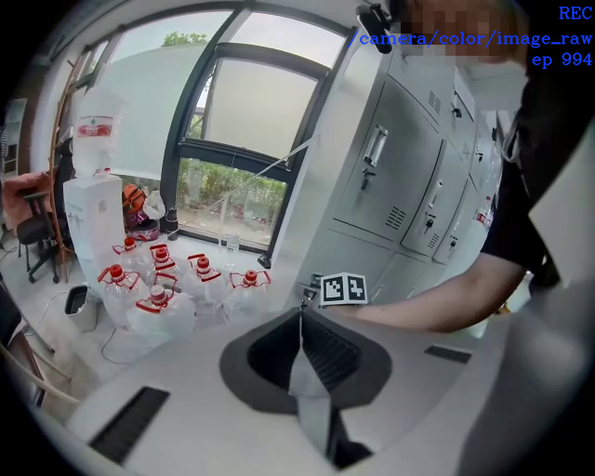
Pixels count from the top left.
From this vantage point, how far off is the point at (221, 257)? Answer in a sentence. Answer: From the lens, the point at (221, 257) is about 0.938 metres away.
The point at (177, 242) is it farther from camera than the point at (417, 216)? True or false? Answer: True.
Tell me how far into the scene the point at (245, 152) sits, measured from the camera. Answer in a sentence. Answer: The point at (245, 152) has a depth from the camera of 0.828 metres.
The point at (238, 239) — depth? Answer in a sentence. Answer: The point at (238, 239) has a depth from the camera of 0.854 metres.
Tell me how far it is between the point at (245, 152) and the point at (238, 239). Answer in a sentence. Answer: The point at (245, 152) and the point at (238, 239) are 0.584 metres apart.
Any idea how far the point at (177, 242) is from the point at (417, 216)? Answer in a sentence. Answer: Between the point at (177, 242) and the point at (417, 216), the distance is 1.430 metres.
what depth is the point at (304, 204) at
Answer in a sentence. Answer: Along the camera's viewing axis, the point at (304, 204) is 0.557 metres out.
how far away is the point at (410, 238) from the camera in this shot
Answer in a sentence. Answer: The point at (410, 238) is at a depth of 0.427 metres.
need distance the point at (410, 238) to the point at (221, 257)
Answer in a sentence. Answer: The segment joining the point at (410, 238) and the point at (221, 257) has a length of 1.095 metres.
